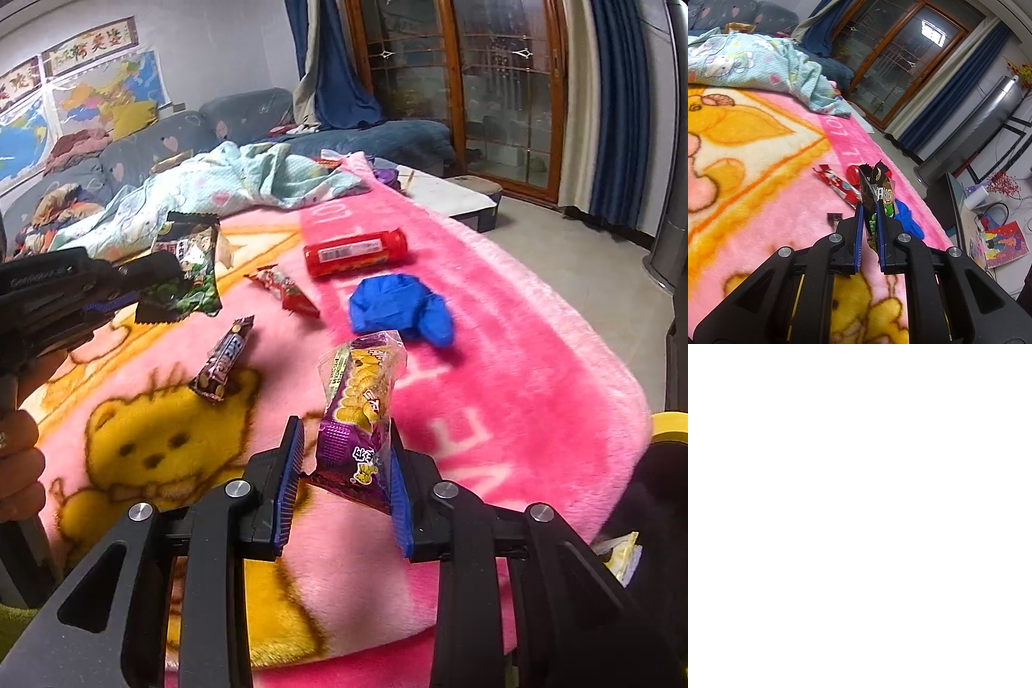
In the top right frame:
is the green snack wrapper seen at (877, 196) closer than 6cm to the camera
Answer: no
In the actual world, the blanket seen at (735, 159) is how far from the green snack wrapper seen at (877, 196)? Tell me briefly.
Answer: 18.3cm or so.
What is the distance between the camera and the point at (940, 152)? Tell me briefly.
Answer: Around 178.1cm.
which is nearer, the point at (784, 141) or the blanket seen at (735, 159)
Answer in a sentence.
Answer: The blanket seen at (735, 159) is nearer.
Depth reading at the point at (808, 92)? Tell me briefly.
Answer: Approximately 33.3cm.
